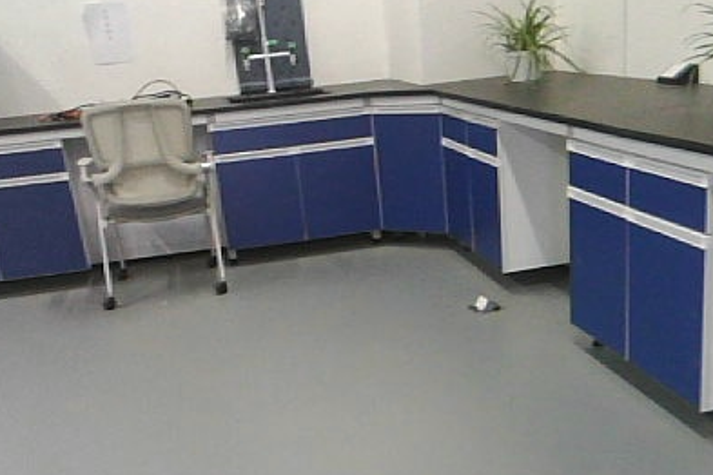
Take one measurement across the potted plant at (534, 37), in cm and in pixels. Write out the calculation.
Real size ≈ 27.9 cm
Opposite edges: (499, 49), (563, 29)
Apparent size = √((563 - 499)² + (49 - 29)²) = 67 px
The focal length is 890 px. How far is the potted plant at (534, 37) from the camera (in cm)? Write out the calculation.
Depth = focal length × real size / apparent size = 890 × 27.9 / 67 = 370.6 cm
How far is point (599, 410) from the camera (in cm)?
239.6
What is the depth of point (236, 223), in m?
4.075
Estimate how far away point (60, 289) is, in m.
4.166
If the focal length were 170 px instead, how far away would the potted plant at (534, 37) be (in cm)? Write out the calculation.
Depth = focal length × real size / apparent size = 170 × 27.9 / 67 = 70.8 cm
